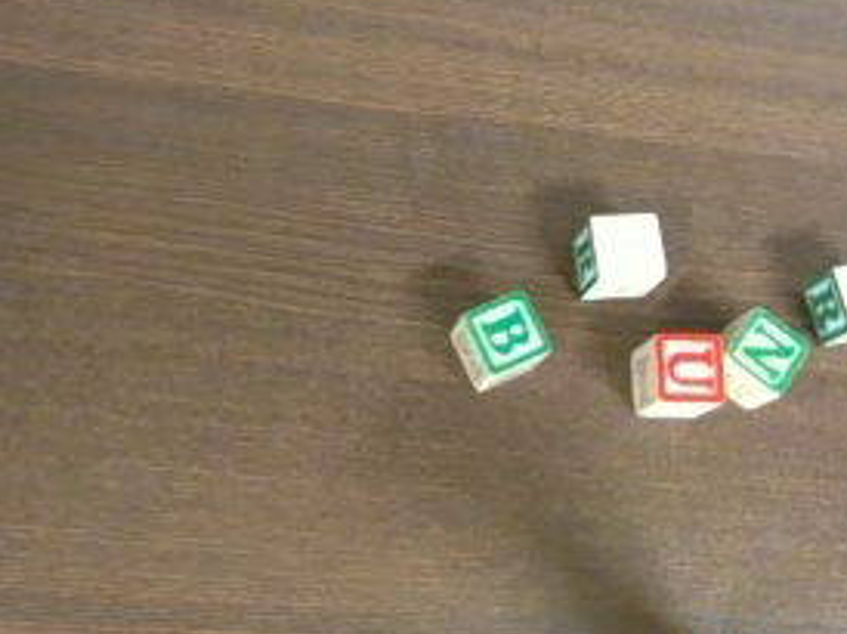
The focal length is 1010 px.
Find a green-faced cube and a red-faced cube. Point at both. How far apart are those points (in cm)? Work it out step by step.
Green-faced cube: pixel (502, 344), depth ~ 42.1 cm
Red-faced cube: pixel (681, 360), depth ~ 42.7 cm
Gap across the image ~ 7.7 cm
Depth gap = 42.7 - 42.1 = 0.6 cm
Total distance = sqrt(gap across the image**2 + depth gap**2) = sqrt(7.7**2 + 0.6**2) = 7.7 cm
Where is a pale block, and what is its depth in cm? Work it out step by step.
Pixel: (619, 242)
Edges: (573, 256), (663, 256)
Size in pixels = 663 - 573 = 90 px
Real size ~ 3.9 cm
Distance = focal length * real size / size in pixels = 1010 * 3.9 / 90 = 43.8 cm
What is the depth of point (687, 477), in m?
0.448
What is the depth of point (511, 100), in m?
0.484
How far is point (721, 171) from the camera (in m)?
0.487
